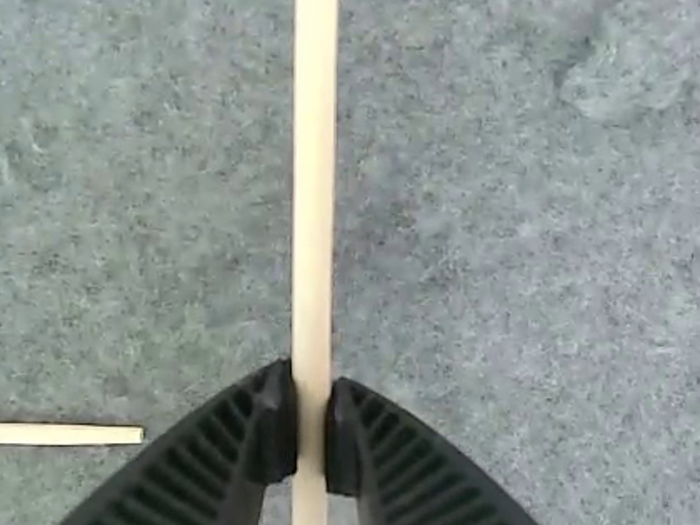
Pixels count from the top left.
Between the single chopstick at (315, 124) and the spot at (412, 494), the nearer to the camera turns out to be the spot at (412, 494).
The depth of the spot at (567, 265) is 0.233 metres.
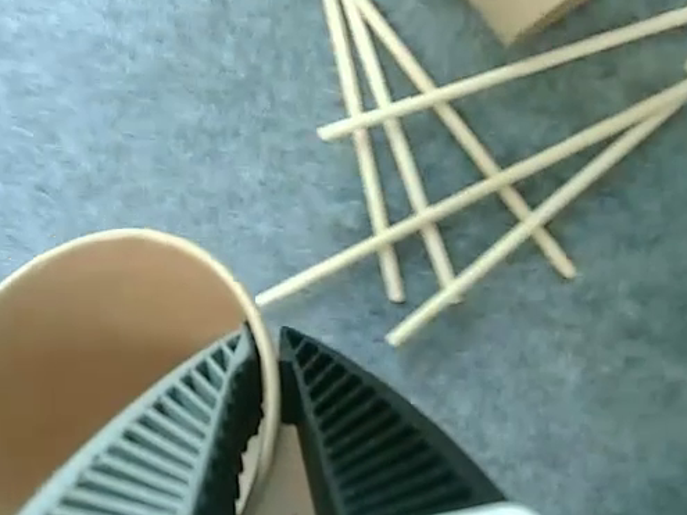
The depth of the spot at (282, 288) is 0.263 metres.
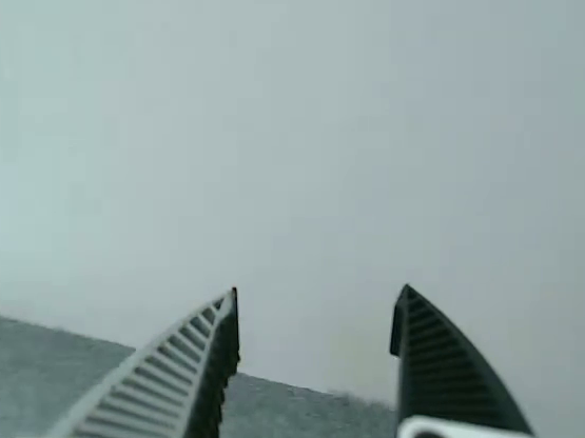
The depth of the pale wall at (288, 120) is 0.364 metres.
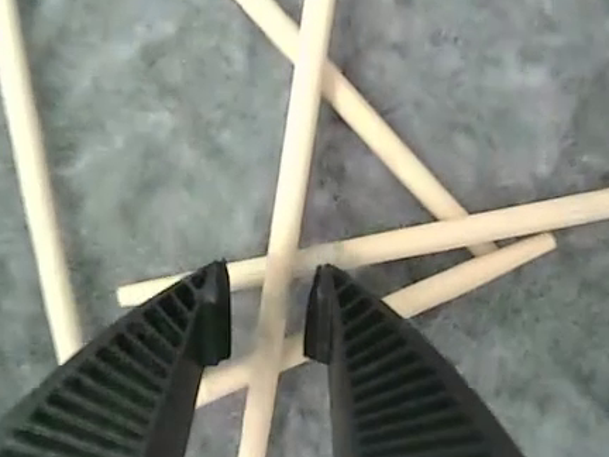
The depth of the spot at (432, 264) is 0.155 metres.
